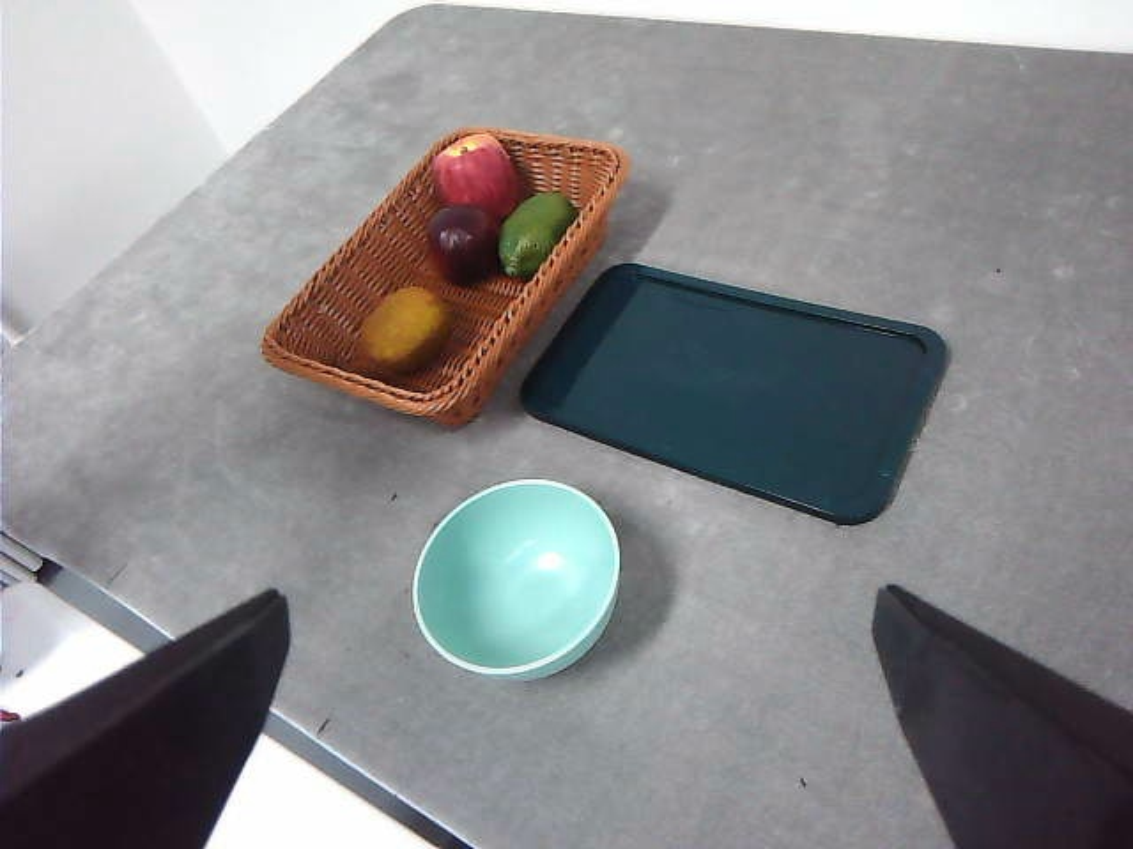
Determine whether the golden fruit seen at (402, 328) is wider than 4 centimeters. yes
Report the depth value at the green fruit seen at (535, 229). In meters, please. 0.619 meters
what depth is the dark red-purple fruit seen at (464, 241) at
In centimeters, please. 63.2 centimeters
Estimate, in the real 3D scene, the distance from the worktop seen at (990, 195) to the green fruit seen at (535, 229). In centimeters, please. 35.1 centimeters
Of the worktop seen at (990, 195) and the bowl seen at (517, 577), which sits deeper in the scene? the worktop
